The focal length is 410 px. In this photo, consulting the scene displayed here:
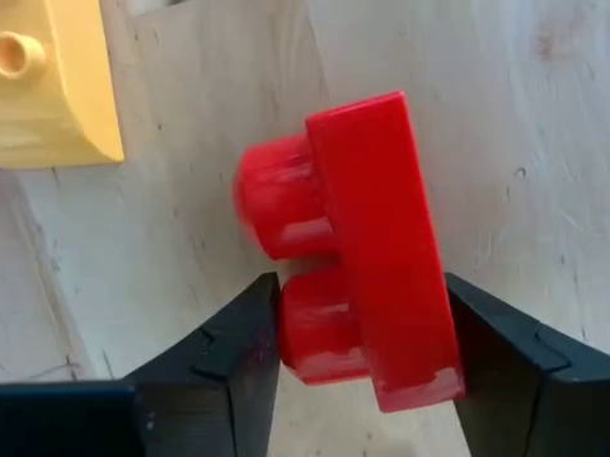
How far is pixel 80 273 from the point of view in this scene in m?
0.124

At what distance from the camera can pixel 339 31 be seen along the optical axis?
0.099 metres

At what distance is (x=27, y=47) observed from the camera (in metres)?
0.088

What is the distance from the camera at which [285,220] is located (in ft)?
0.288

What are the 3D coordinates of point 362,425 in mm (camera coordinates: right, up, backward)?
(17, -59, -122)

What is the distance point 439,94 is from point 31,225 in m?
0.117

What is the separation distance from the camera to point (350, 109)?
2.93 inches

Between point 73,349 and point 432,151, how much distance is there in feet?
0.394

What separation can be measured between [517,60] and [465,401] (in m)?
0.078

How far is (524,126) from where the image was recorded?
0.098 m

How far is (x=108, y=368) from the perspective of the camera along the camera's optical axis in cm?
13.0

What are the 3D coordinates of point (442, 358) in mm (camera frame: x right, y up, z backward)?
(27, -25, -80)

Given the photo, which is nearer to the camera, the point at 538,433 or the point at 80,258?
the point at 538,433

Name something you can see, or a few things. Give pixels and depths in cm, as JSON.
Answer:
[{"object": "yellow brick", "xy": [24, 76], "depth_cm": 9.1}, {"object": "stud", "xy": [296, 337], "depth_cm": 9.0}, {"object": "small red brick", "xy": [359, 241], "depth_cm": 7.8}]

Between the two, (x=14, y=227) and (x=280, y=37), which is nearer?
(x=280, y=37)

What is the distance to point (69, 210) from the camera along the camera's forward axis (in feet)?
0.392

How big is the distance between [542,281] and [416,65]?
6.4 cm
